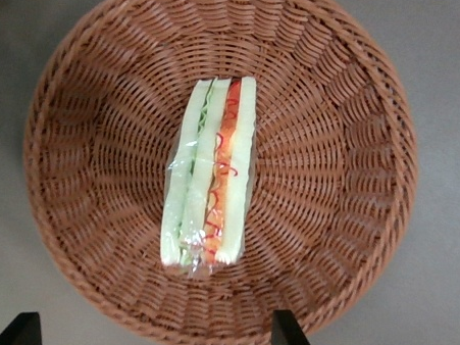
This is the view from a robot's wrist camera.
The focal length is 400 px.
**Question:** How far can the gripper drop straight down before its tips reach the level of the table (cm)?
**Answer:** ~19.3 centimetres

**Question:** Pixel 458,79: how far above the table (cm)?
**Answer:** ~0.0 centimetres

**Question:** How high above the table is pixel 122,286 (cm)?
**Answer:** ~3.4 centimetres

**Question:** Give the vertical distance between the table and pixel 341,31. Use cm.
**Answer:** ~5.2 centimetres

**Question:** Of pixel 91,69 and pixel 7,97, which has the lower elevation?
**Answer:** pixel 7,97

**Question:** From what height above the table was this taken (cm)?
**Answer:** ~33.9 centimetres

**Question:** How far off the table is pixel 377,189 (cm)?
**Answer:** ~3.6 centimetres

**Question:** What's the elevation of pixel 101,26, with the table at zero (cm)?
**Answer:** ~4.9 centimetres

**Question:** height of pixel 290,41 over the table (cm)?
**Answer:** ~1.8 centimetres

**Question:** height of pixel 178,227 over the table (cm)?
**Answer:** ~11.5 centimetres

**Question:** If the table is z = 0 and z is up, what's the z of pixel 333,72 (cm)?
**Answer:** ~2.5 centimetres

